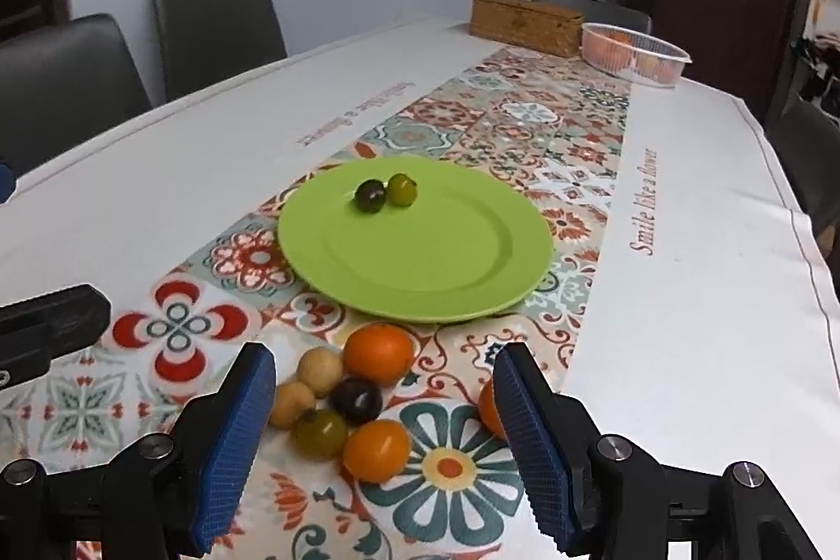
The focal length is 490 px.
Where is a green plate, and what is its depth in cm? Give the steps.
Location: (454, 256)
Edges: (281, 215), (549, 263)
Size in the image = sqrt((549 - 281)^2 + (263 - 215)^2) = 272 px
Real size: about 21.6 cm
Distance = focal length * real size / size in the image = 490 * 21.6 / 272 = 38.9 cm
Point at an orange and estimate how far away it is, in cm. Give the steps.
Location: (379, 353)
Edges: (348, 338), (410, 365)
Size in the image = sqrt((410 - 348)^2 + (365 - 338)^2) = 68 px
Real size: about 3.9 cm
Distance = focal length * real size / size in the image = 490 * 3.9 / 68 = 28.1 cm
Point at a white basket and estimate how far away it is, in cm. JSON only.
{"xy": [625, 53], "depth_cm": 87.2}
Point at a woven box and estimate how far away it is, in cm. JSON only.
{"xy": [528, 24], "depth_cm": 101.2}
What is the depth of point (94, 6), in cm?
89.8
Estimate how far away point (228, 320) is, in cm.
32.0
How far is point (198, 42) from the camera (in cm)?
110.2
